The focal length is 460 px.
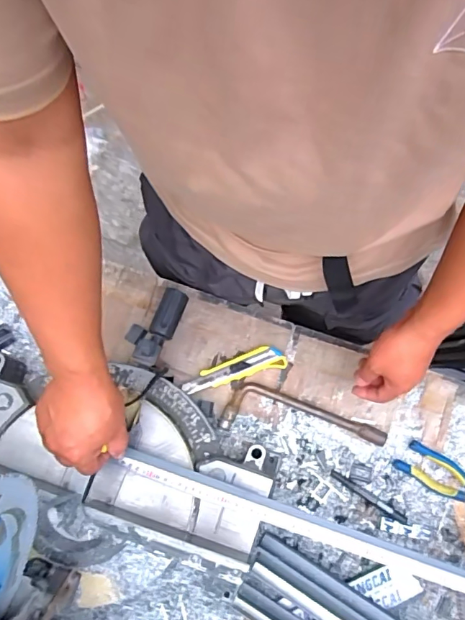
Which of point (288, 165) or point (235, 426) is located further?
point (235, 426)

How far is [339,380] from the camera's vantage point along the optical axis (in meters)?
0.72

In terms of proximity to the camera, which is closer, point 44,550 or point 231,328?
point 44,550

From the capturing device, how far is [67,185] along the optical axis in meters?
0.40

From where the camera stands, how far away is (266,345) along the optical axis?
2.422 feet

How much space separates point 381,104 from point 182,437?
50.4cm

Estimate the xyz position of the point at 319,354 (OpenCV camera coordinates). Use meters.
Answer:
(0.144, 0.079, 0.741)

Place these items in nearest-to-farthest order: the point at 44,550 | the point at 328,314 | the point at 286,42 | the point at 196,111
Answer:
the point at 286,42, the point at 196,111, the point at 44,550, the point at 328,314

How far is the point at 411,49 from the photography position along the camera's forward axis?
0.816 feet

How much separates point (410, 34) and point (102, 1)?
0.15m

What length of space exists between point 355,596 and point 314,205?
0.57m

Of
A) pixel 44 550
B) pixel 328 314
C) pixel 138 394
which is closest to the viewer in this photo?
pixel 44 550

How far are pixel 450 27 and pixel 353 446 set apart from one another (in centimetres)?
59.4

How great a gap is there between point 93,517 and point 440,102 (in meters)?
0.54

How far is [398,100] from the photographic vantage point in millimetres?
277

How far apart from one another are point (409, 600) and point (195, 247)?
1.990ft

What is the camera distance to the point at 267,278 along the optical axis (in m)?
0.64

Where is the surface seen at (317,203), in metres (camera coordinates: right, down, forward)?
(0.069, -0.081, 0.379)

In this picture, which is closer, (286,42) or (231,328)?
(286,42)

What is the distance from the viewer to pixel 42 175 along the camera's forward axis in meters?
0.38

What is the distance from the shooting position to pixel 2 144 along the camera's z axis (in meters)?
0.36

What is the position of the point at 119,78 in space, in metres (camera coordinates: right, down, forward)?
(-0.067, -0.136, 0.304)

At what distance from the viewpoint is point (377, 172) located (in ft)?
1.10
